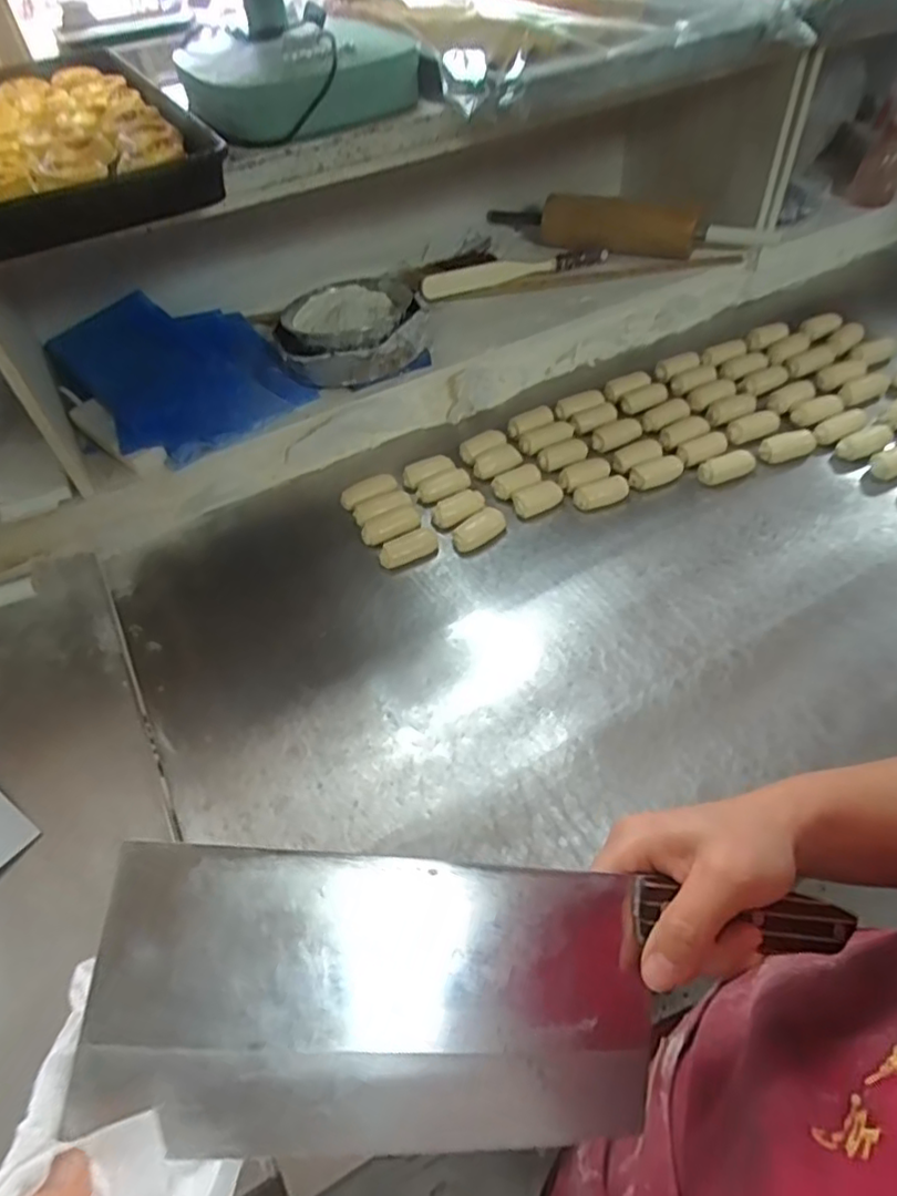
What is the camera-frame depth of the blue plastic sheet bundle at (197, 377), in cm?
94.9
